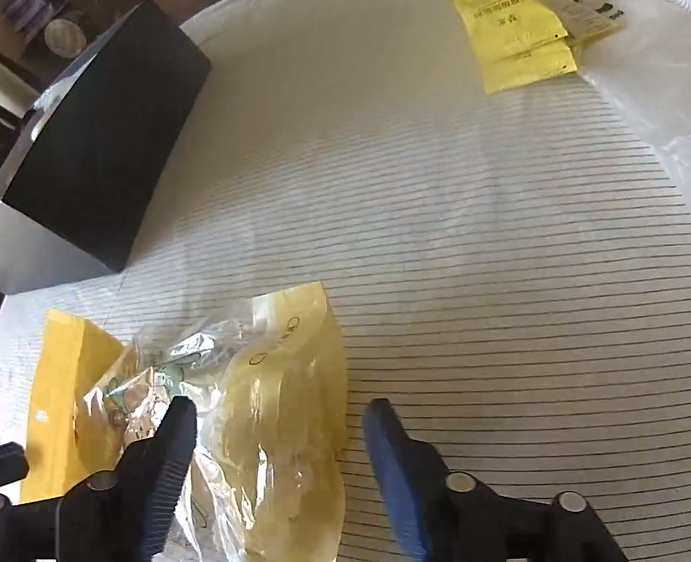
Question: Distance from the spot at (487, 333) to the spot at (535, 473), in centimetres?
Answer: 6 centimeters.

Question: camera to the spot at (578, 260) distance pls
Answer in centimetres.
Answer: 14 centimeters.

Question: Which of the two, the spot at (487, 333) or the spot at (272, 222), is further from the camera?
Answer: The spot at (272, 222).

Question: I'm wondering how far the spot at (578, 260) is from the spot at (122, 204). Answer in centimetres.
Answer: 32 centimeters.

